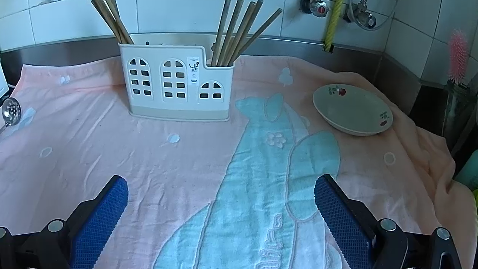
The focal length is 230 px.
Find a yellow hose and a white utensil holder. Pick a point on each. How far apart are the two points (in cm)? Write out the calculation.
Yellow hose: pixel (340, 3), depth ≈ 43.5 cm
White utensil holder: pixel (171, 83), depth ≈ 37.7 cm
Difference across the image ≈ 40.9 cm
Depth difference = 43.5 - 37.7 = 5.8 cm
Distance = √(difference across the image² + depth difference²) = √(40.9² + 5.8²) = 41.3 cm
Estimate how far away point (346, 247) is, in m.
0.070
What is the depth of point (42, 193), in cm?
25.3
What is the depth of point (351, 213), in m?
0.073
